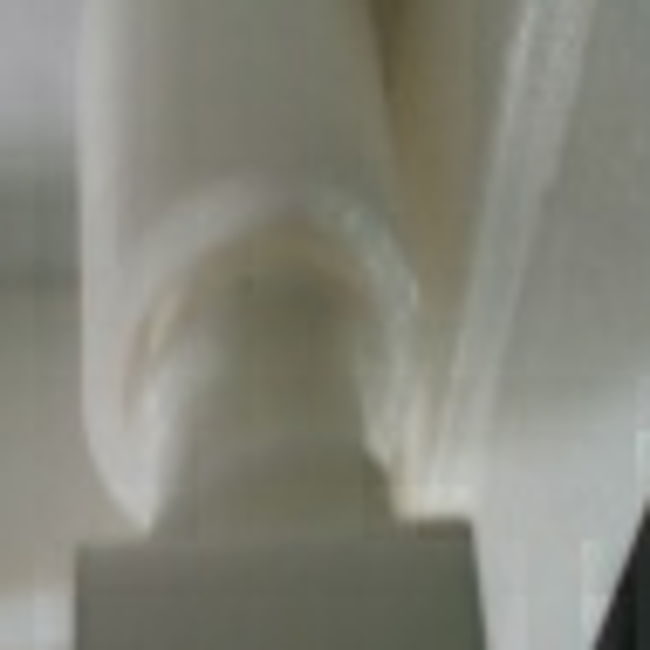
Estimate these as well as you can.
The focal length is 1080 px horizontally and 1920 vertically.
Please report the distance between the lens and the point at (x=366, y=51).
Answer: 4.4 in
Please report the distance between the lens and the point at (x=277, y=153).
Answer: 3.2 in
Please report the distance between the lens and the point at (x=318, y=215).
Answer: 3.3 in
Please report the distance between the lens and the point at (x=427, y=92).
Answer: 4.5 in
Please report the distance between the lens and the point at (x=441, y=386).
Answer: 4.5 in
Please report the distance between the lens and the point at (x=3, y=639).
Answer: 4.6 in
